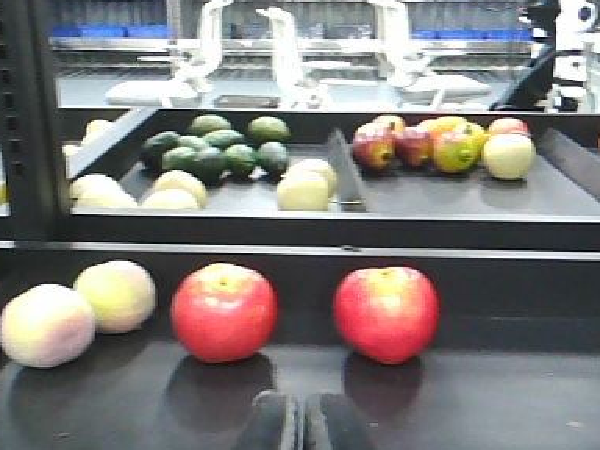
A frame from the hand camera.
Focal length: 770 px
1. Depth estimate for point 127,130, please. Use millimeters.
1392 millimeters.
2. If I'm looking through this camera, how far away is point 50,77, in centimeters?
88.2 centimeters.
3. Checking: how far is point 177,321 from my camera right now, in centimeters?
71.9 centimeters.
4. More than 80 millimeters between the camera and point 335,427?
Yes.
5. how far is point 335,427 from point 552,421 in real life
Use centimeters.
58.7 centimeters.
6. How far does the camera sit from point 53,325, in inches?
27.5 inches.
